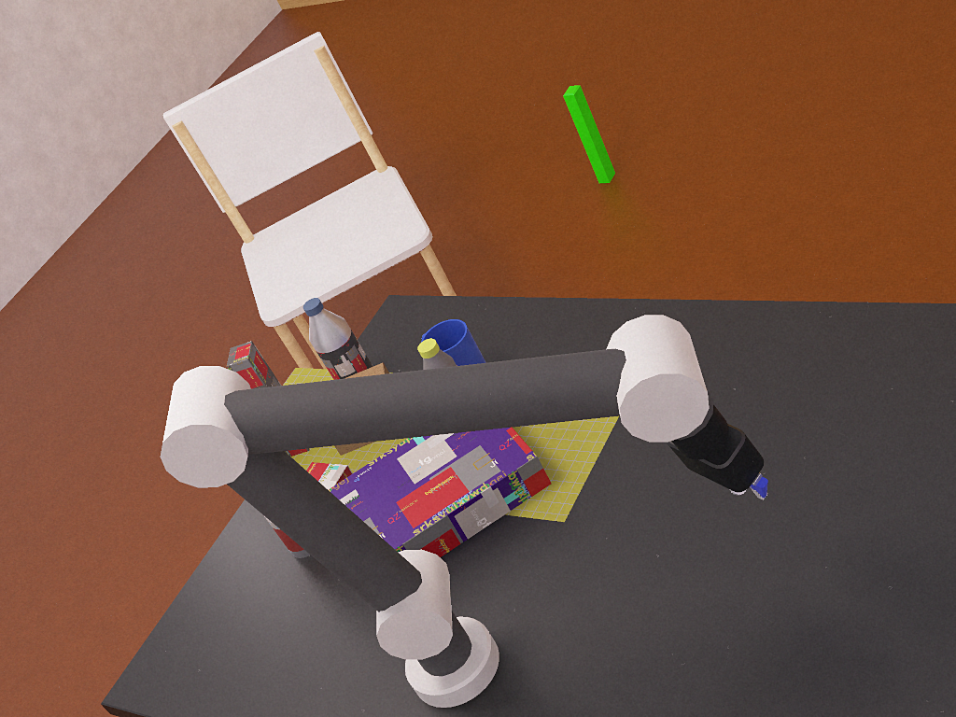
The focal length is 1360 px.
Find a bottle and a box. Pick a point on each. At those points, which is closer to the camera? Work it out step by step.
Bottle: pixel (334, 342), depth ≈ 216.9 cm
Box: pixel (442, 487), depth ≈ 191.4 cm
Depths: 191.4 < 216.9
Closer to the camera: box
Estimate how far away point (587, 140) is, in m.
3.753
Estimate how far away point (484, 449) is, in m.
1.941
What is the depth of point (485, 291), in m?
3.682
